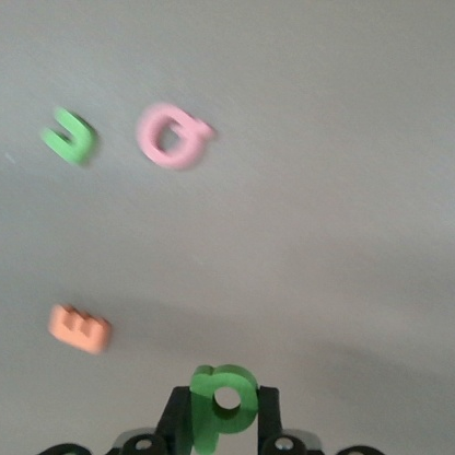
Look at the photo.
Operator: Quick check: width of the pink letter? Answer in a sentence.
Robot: In reality, the pink letter is 37 millimetres wide.
